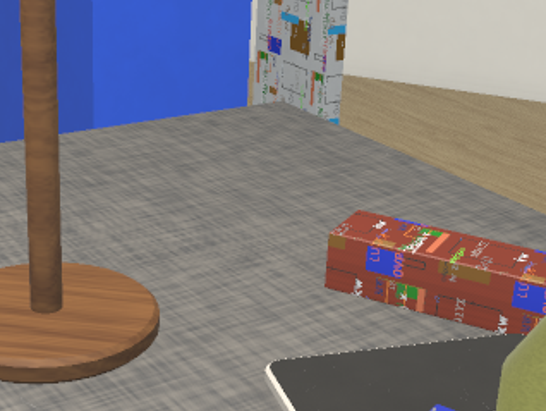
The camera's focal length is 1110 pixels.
Along the camera's viewing axis, the point at (538, 331) is 13 inches out.
Going straight from the phone located at (388, 387) to the point at (368, 238) covers 5 inches.
The depth of the phone located at (388, 387) is 21 inches.
The distance of the point at (538, 331) from the point at (48, 85) is about 12 inches.
Judging by eye, the point at (395, 406) is 21 inches from the camera.
The depth at the point at (48, 85) is 21 inches.
The distance from the camera to the point at (414, 200) is 32 inches.
